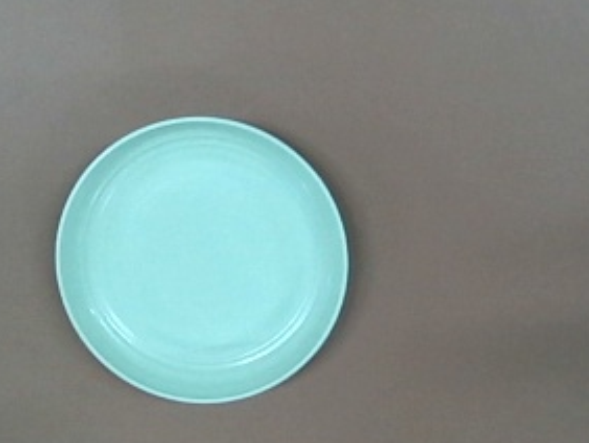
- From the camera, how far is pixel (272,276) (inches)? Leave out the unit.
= 22.3
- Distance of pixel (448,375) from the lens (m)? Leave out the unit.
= 0.586
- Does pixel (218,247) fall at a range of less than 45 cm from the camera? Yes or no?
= No
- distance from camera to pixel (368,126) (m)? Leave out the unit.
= 0.557
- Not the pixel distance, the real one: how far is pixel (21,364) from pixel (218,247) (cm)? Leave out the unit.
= 17.3
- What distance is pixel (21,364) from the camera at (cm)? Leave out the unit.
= 59.0
